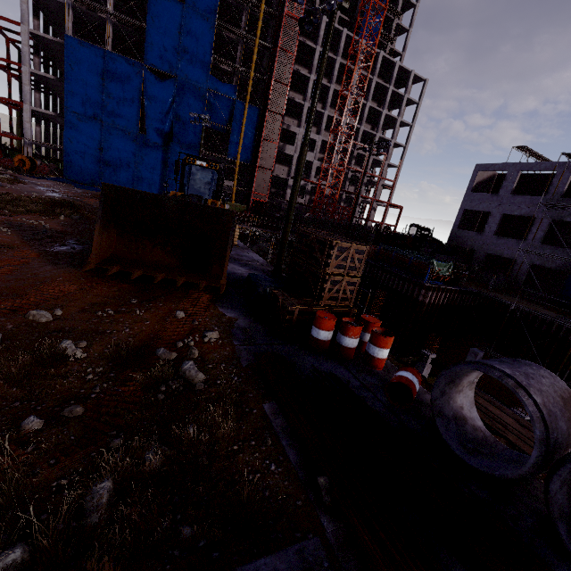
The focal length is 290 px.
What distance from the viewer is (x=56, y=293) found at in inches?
265

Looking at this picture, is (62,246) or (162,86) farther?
(162,86)

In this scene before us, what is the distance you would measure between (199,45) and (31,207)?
3542cm

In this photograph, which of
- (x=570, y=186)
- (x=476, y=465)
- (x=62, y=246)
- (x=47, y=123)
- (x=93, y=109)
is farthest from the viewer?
(x=47, y=123)

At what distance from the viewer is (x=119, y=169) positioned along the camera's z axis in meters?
38.6

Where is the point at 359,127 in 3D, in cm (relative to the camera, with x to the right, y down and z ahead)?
(1362, -2931, 5284)

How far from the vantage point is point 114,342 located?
5734 mm

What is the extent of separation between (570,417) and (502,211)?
102 ft

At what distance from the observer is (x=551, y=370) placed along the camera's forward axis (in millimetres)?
20172

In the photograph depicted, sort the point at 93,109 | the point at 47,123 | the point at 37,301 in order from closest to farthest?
the point at 37,301
the point at 93,109
the point at 47,123

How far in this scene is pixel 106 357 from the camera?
5262 millimetres

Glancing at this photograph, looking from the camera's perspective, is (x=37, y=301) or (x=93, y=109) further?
(x=93, y=109)

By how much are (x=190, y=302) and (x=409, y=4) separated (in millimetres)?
74921

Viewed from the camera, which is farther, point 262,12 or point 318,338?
point 262,12

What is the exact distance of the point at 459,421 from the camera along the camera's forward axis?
5.22 m

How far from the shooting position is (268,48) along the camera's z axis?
41750 millimetres

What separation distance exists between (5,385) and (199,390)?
8.73 feet

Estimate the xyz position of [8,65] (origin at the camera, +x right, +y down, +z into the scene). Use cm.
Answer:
(-3681, -2922, 3794)

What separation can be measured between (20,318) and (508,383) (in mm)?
8525

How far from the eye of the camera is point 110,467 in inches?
128

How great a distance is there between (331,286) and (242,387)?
3854mm

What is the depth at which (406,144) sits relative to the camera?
58094 millimetres

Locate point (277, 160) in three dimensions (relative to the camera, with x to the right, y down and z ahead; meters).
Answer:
(-1.40, -23.12, 52.66)
